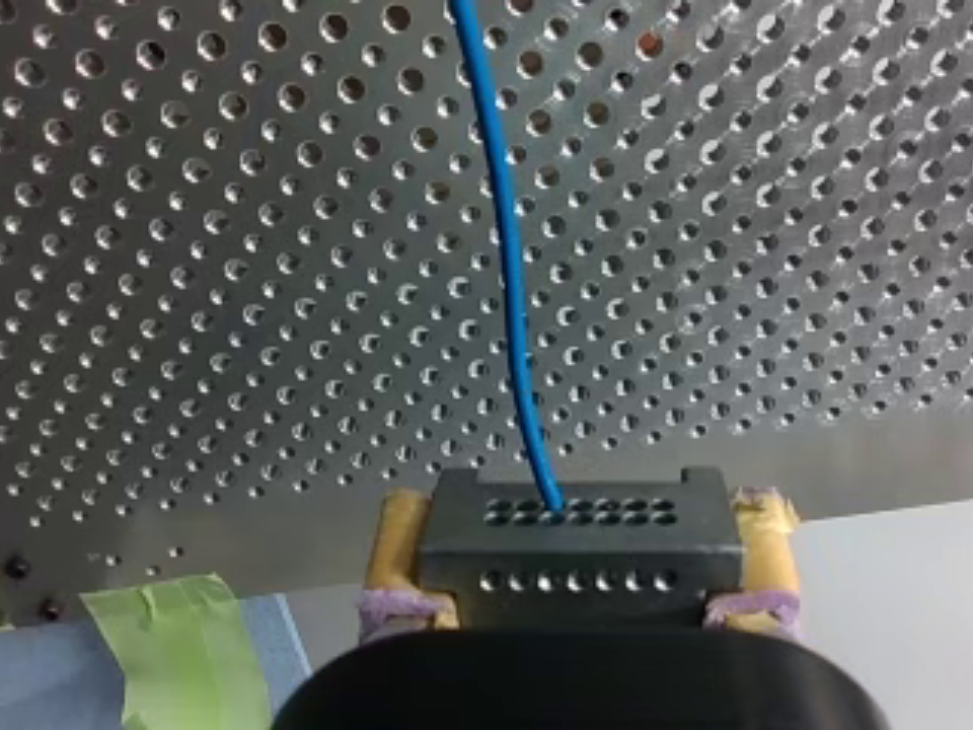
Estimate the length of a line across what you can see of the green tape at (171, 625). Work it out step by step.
Physical span ≈ 7.0 cm
Edges: (122, 670), (254, 648)
Apparent span = sqrt((254 - 122)^2 + (670 - 648)^2) = 134 px
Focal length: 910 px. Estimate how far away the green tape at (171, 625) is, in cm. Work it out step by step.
Distance = focal length * physical span / apparent span = 910 * 7.0 / 134 = 47.5 cm
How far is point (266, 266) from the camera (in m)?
0.34
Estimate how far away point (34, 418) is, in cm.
37.7
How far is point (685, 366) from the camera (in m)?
0.39
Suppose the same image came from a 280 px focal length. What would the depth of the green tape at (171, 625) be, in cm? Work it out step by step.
Distance = focal length * physical span / apparent span = 280 * 7.0 / 134 = 14.6 cm
